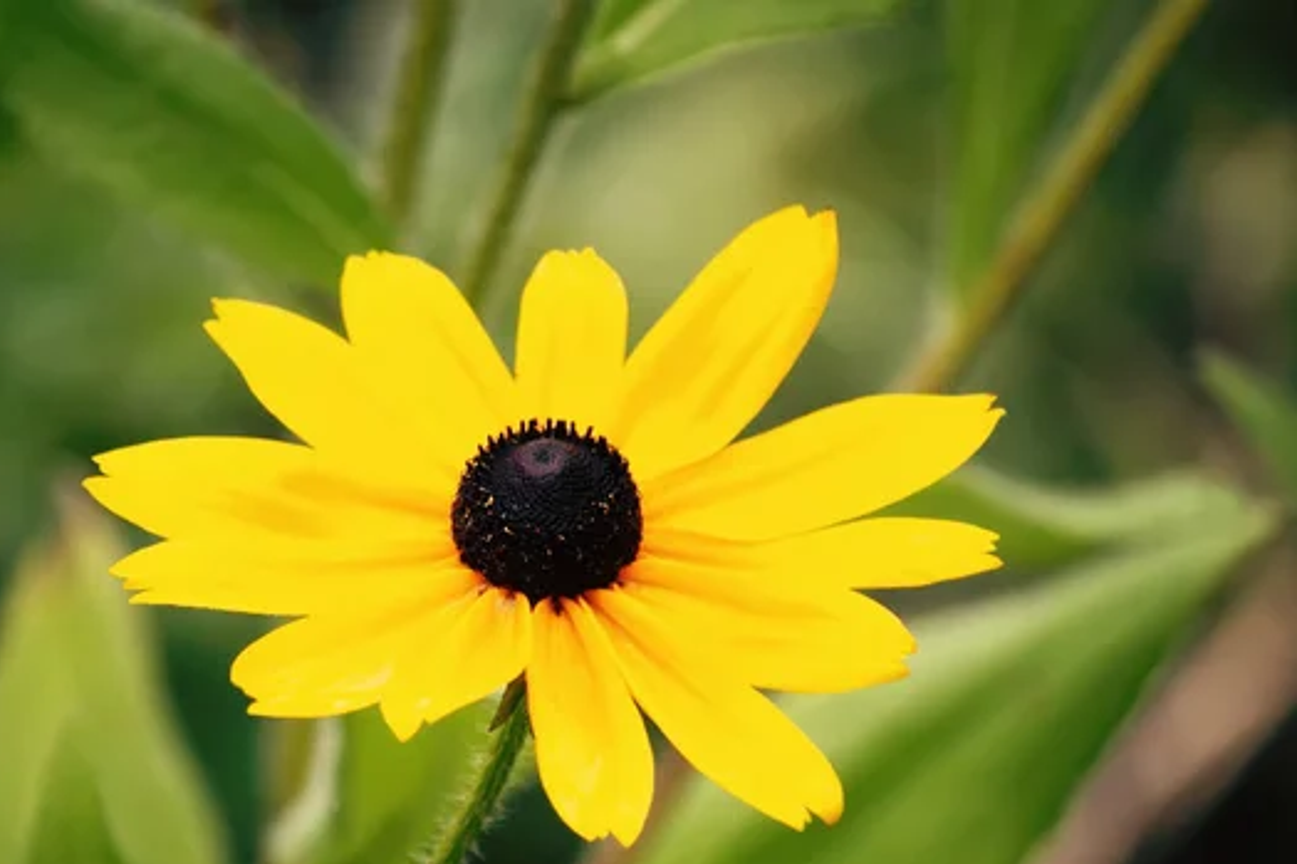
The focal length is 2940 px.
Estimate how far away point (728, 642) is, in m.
0.230
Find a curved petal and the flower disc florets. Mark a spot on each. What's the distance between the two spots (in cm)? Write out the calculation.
Curved petal: at (256, 491), depth ≈ 23.4 cm
Flower disc florets: at (548, 511), depth ≈ 22.9 cm
Offset in the image plane ≈ 2.3 cm
Depth offset = 23.4 − 22.9 = 0.5 cm
Total distance = √(offset in the image plane² + depth offset²) = √(2.3² + 0.5²) = 2.4 cm
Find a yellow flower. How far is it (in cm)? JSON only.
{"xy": [563, 521], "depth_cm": 23.3}
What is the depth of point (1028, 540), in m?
0.321
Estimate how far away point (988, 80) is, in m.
0.332
